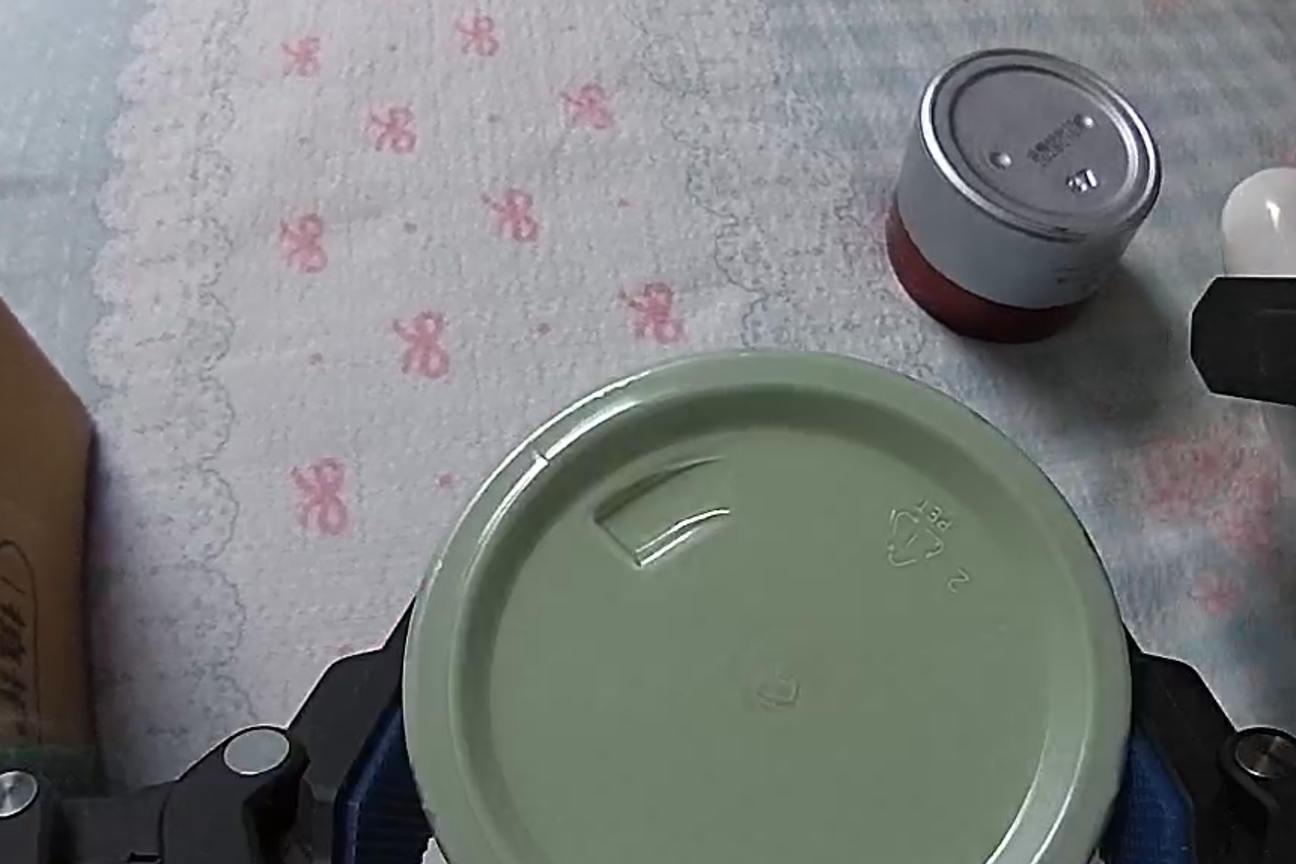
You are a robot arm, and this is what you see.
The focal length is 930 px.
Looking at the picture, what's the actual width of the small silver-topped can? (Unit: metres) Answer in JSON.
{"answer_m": 0.048}
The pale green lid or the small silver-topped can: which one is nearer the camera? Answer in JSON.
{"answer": "pale green lid"}
